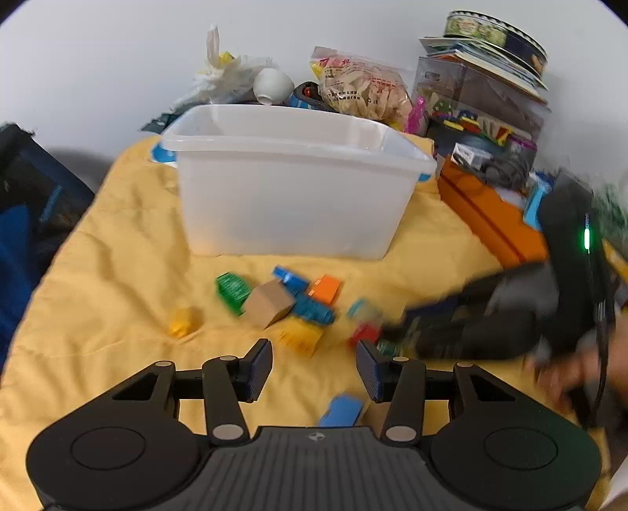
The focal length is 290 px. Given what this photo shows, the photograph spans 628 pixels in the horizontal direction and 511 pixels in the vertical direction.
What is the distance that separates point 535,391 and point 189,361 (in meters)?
0.346

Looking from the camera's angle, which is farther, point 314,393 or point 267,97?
point 267,97

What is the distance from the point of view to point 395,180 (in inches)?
10.85

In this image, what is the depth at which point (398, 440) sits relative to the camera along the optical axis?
57mm

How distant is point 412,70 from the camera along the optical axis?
2.089 feet

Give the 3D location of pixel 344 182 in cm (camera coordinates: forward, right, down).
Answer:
(27.0, 2.9, -9.4)

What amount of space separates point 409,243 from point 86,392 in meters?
0.416

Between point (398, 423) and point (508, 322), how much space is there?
12.2cm

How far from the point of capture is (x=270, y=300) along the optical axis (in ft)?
0.799

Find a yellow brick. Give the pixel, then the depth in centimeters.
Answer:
(300, 334), 24.0 centimeters

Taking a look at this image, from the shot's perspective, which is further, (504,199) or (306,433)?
(504,199)

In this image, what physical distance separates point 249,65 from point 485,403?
27.73 inches

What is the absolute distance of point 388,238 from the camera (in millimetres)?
337

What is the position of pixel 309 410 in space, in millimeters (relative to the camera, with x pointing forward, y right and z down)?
(205, -4, 99)

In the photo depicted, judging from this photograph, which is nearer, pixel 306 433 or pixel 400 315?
pixel 306 433

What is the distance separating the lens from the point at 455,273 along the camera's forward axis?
365mm

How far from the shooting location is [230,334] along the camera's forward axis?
24.2 centimetres

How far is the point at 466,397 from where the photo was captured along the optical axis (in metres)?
0.071
